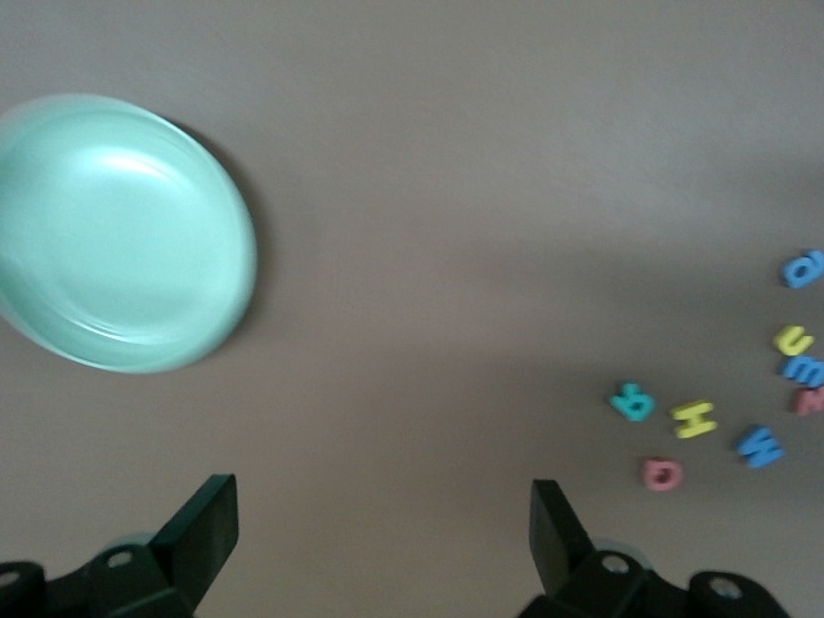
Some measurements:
The left-right offset of the pale mint green plate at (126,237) with respect to the end effector is 8.5 inches to the left.
The along-axis distance from the fingertips to the pale mint green plate works out to 9.1 inches.
